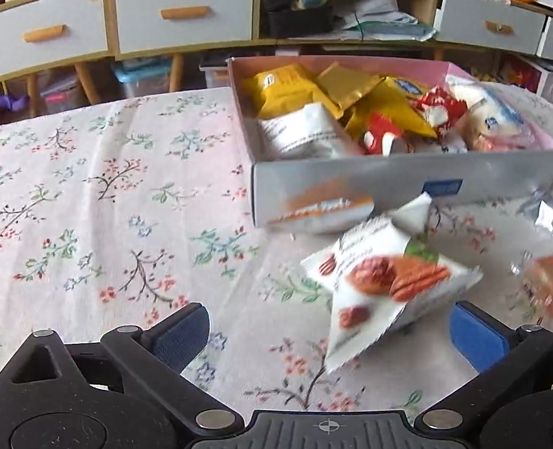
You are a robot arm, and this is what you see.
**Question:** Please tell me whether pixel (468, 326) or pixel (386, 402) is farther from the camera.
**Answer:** Pixel (386, 402), I'd say.

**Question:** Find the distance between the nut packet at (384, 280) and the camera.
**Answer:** Roughly 0.160 m from the viewpoint.

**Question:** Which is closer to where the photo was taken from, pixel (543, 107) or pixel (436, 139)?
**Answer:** Looks like pixel (436, 139).

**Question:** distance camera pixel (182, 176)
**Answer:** Maybe 0.290 m.

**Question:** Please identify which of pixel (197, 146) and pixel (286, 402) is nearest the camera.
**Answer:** Pretty sure it's pixel (286, 402).

